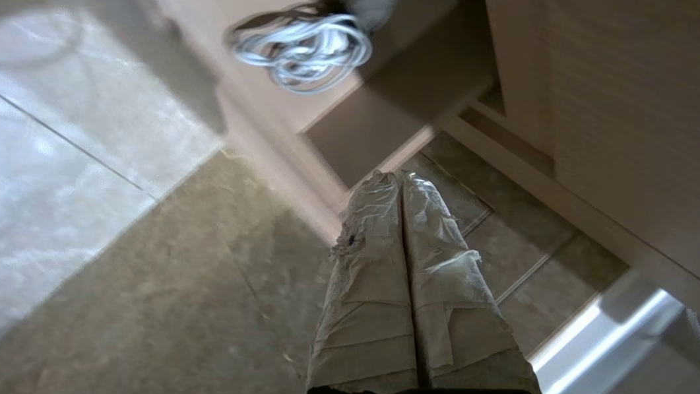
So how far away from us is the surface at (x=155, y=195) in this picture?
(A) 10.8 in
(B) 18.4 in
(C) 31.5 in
C
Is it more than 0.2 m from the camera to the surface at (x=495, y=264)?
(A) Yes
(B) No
A
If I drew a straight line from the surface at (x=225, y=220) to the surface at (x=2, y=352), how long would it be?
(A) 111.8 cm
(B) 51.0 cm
B
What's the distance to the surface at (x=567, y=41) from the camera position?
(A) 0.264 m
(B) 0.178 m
A
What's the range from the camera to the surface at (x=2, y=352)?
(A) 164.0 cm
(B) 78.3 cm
B
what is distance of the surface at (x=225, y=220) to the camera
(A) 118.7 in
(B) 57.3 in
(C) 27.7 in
C
